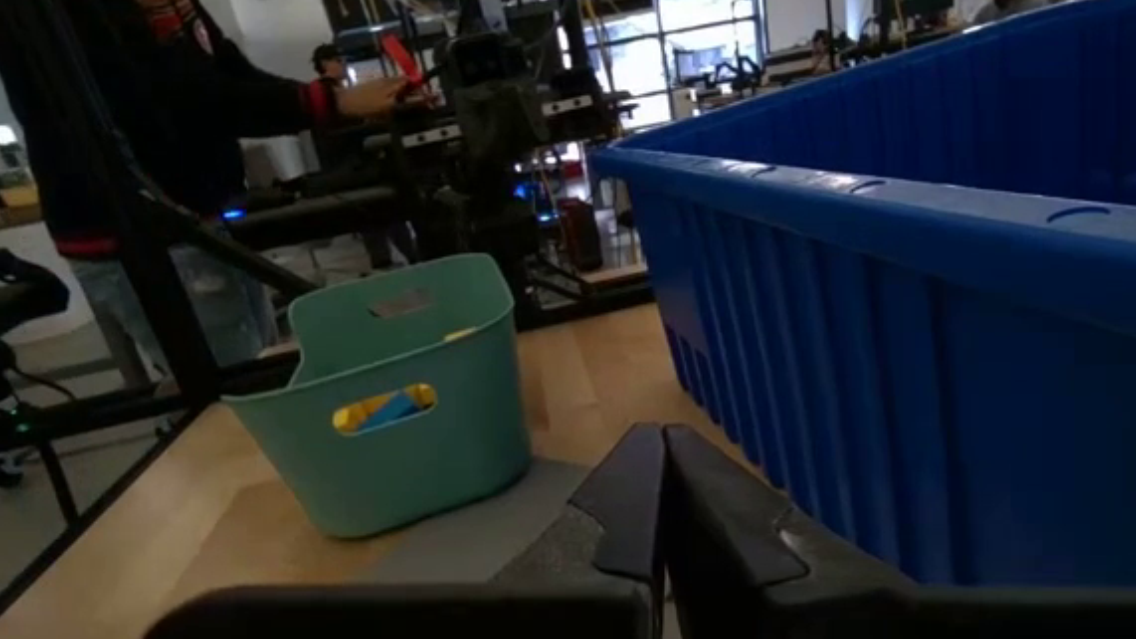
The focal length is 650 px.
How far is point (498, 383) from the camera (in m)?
0.41
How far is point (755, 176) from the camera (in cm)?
23.6
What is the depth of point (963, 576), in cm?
20.4
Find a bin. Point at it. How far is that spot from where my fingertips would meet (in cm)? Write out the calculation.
Where the fingertips would meet: pixel (664, 452), depth ≈ 10.9 cm
Bin: pixel (382, 476), depth ≈ 40.1 cm
Ahead = object depth − fingertip depth = 40.1 − 10.9 = 29.2 cm
Right of the fingertips ≈ -14.7 cm
Down from the fingertips ≈ 6.5 cm
Straight-line distance = √(ahead² + right² + down²) = √(29.2² + (-14.7)² + 6.5²) = 33.3 cm
